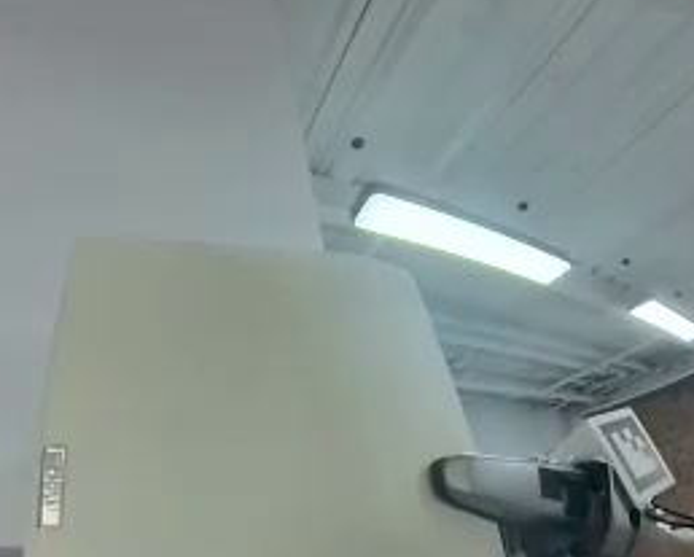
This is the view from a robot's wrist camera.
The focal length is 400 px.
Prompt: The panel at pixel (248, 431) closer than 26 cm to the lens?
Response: yes

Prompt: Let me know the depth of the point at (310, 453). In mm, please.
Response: 185 mm

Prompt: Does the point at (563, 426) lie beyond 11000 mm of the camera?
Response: no

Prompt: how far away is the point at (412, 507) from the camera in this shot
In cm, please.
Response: 18.8 cm

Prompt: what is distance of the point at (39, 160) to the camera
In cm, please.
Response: 53.2 cm

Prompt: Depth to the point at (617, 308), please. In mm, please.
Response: 2967 mm

